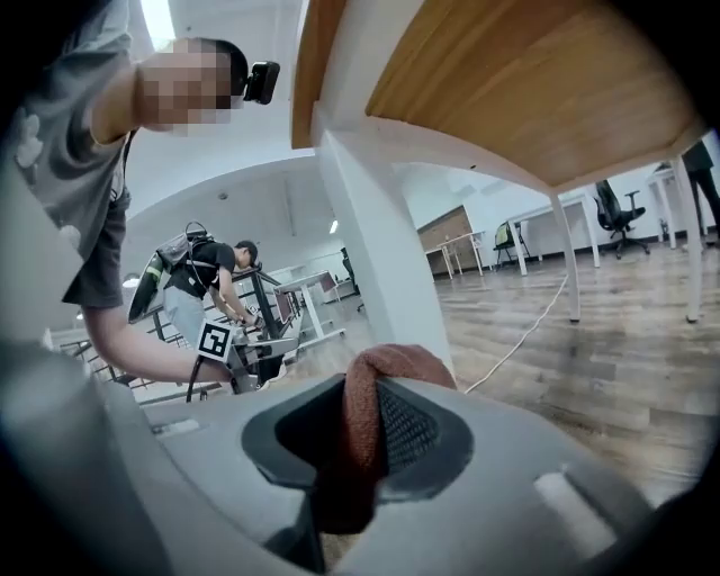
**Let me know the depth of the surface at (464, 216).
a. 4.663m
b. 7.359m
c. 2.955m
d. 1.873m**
c

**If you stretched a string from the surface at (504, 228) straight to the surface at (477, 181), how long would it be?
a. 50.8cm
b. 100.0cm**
b

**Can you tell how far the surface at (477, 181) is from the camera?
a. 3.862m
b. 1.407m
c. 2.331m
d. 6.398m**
c

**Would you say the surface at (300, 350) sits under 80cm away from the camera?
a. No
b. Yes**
a

